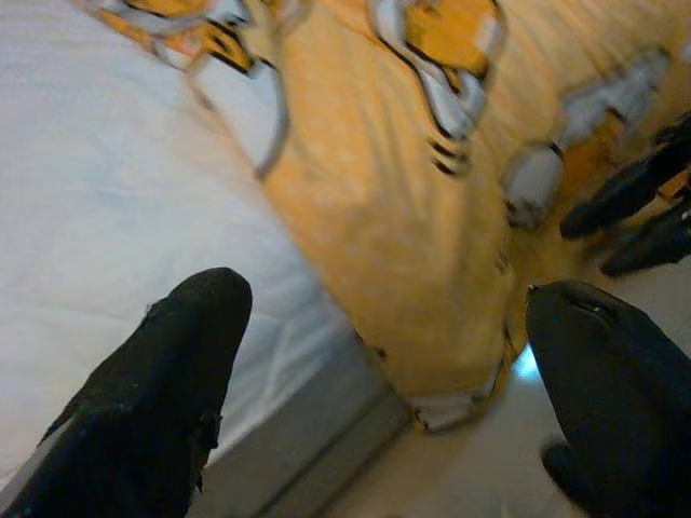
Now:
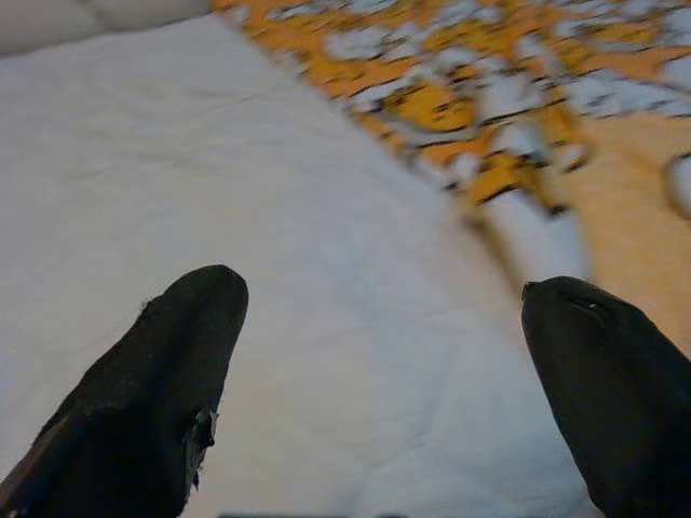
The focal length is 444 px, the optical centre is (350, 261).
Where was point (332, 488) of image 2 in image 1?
[90, 348]
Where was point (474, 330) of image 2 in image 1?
[205, 192]
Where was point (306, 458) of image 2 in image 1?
[64, 333]
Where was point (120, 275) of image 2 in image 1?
out of view
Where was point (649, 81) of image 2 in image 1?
out of view
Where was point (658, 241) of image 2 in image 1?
[352, 73]
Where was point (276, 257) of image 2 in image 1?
[26, 179]
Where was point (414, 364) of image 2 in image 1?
[153, 234]
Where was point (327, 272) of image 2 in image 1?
[76, 180]
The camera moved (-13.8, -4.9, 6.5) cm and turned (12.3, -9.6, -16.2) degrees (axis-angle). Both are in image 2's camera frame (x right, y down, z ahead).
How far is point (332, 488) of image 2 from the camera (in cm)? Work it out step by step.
In image 1: (90, 348)
Lens distortion: small
Without the rotation = (90, 348) rotated by (-12.3, 9.6, 16.2) degrees = (146, 374)
Shift in x = 146 - 332 = -186 px
Pixels from centre = 146 - 350 = -204 px
Depth = (focal length * move right - pixels from centre * move ahead) / shift = (444 * (-13.8) - (-204) * 6.5) / (-186) = (-6127.2 - (-1326)) / (-186) = -4801.2 / (-186) = 25.8 cm
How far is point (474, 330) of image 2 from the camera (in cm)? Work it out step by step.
In image 1: (205, 192)
Lens distortion: small
Without the rotation = (205, 192) rotated by (-12.3, 9.6, 16.2) degrees = (295, 262)
Shift in x = 295 - 474 = -179 px
Pixels from centre = 295 - 350 = -55 px
Depth = (focal length * move right - pixels from centre * move ahead) / shift = (444 * (-13.8) - (-55) * 6.5) / (-179) = (-6127.2 - (-357.5)) / (-179) = -5769.7 / (-179) = 32.2 cm
